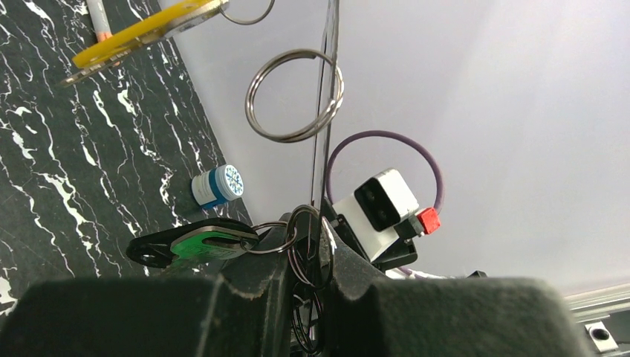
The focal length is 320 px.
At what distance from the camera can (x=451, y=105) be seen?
2.215 ft

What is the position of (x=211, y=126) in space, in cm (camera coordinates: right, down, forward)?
(-22.5, -12.8, 73.7)

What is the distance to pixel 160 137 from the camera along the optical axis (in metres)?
0.526

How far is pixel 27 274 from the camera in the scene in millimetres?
282

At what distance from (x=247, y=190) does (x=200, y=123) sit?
0.195 metres

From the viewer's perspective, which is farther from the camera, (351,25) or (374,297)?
(351,25)

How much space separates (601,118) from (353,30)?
1.740 feet

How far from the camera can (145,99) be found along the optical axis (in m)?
0.527

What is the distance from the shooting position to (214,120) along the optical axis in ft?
2.448

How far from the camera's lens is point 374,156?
0.723 meters

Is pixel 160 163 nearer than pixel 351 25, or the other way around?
pixel 160 163

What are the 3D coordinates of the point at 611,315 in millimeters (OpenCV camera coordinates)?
(656, 290, 690)

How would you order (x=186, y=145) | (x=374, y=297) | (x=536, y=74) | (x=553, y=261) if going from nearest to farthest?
1. (x=374, y=297)
2. (x=186, y=145)
3. (x=536, y=74)
4. (x=553, y=261)

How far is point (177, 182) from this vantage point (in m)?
0.533

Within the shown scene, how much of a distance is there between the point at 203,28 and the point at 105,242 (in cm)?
54.6

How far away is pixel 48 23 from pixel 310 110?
0.463 meters

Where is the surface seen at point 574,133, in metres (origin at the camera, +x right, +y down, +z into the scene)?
(0.543, -0.098, 0.649)

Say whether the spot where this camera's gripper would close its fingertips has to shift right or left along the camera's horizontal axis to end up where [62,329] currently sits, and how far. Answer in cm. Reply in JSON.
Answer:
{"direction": "left", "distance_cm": 2.1}

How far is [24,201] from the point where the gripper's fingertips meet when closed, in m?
0.305

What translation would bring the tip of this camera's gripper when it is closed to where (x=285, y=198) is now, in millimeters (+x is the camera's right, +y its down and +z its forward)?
(-54, 22, 626)

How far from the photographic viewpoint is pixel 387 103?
2.277 feet

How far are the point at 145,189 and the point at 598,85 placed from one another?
2.771ft

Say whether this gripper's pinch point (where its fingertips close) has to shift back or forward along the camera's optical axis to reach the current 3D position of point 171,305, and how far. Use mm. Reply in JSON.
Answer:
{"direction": "back", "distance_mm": 118}

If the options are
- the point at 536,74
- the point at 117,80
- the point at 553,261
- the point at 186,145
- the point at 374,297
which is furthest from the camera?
the point at 553,261

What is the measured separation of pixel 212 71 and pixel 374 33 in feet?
1.213

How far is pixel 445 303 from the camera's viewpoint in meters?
0.032

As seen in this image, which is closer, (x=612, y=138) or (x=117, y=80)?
(x=117, y=80)
